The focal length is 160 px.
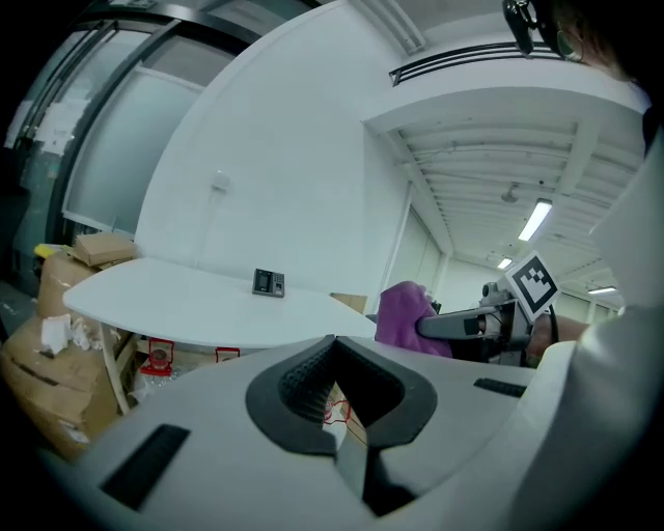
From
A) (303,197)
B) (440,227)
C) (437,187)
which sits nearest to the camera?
(303,197)

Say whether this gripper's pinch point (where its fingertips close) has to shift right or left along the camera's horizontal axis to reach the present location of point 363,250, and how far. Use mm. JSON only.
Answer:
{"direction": "right", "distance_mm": 319}

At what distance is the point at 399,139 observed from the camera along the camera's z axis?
58.98 inches

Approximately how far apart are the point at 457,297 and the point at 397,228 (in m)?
4.112

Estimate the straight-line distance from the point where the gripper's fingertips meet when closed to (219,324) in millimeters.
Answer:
436

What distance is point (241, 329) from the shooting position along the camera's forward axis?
0.393 meters

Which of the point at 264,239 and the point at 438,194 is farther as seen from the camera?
the point at 438,194

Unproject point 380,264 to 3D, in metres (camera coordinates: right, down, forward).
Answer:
(0.606, 0.001, 1.987)

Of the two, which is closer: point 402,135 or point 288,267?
point 288,267

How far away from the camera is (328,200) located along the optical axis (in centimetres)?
122.7

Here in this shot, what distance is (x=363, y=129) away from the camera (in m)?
1.271

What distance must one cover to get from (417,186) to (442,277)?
3938mm

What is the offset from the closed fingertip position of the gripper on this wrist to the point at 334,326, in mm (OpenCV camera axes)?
(-4, 206, 524)

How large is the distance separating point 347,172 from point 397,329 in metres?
1.409

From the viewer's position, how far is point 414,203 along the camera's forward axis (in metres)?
2.528

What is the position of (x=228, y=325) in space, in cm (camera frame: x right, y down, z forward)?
(-30.1, 17.3, 38.4)

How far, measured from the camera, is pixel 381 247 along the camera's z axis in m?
1.908

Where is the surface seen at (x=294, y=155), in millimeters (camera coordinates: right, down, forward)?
(-276, -770, 945)

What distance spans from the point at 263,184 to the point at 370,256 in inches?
52.85

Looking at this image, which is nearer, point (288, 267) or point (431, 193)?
point (288, 267)

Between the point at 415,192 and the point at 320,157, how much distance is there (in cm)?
185.7

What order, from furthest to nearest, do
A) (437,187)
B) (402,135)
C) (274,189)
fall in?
1. (437,187)
2. (402,135)
3. (274,189)

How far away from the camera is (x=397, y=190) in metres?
1.899

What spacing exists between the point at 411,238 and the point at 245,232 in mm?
2869

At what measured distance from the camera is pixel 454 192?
2.123 metres

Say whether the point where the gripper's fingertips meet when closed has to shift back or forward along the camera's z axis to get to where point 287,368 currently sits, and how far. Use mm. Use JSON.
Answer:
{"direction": "back", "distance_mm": 49}

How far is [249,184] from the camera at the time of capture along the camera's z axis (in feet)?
2.700
